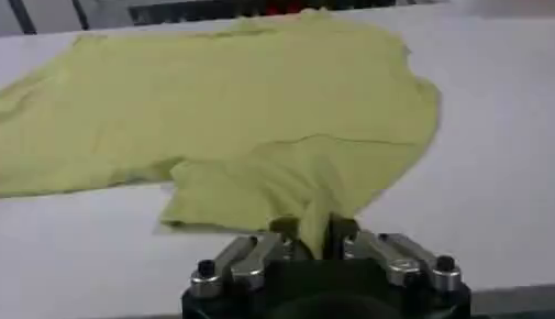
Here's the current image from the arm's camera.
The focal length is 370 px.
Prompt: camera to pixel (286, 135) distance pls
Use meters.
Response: 0.327

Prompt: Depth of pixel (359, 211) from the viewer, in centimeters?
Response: 24.6

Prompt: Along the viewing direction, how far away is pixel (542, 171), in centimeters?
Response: 25.9

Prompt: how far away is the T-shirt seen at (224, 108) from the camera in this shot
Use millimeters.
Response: 382

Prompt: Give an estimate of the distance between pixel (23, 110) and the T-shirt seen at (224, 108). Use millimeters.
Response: 231

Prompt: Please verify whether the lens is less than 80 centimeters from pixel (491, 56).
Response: yep

